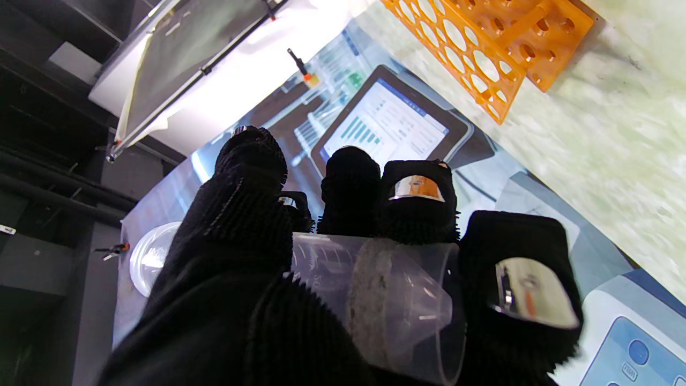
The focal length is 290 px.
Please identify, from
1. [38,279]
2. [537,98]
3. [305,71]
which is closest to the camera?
[537,98]

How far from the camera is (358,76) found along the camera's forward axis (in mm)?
963

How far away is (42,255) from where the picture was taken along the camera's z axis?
2.226m

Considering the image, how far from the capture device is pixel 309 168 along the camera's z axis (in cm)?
87.9

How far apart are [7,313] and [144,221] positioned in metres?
2.003

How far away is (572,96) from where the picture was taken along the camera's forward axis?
245 mm

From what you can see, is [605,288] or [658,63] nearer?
[658,63]

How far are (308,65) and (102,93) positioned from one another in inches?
142.29

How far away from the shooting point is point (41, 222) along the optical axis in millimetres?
2506

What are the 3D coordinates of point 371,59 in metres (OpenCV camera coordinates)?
(0.103, -0.438, 0.965)

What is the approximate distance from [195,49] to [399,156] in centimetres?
151.6

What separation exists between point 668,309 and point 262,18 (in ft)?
5.369

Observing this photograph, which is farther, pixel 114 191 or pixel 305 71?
pixel 114 191

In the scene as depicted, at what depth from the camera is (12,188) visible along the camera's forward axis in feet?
7.414

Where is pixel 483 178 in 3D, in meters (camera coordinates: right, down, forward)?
(0.310, -0.029, 0.629)

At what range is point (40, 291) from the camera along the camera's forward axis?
2.084m

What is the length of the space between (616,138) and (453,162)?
45.4 cm

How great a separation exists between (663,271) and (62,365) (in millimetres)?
2851

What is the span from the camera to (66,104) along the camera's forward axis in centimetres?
310.9

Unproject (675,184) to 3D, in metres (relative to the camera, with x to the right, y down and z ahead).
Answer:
(0.238, -0.005, 0.203)

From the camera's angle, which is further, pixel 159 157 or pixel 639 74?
pixel 159 157

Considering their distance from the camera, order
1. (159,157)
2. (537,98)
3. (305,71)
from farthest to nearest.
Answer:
1. (159,157)
2. (305,71)
3. (537,98)

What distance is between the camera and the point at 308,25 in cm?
117.1
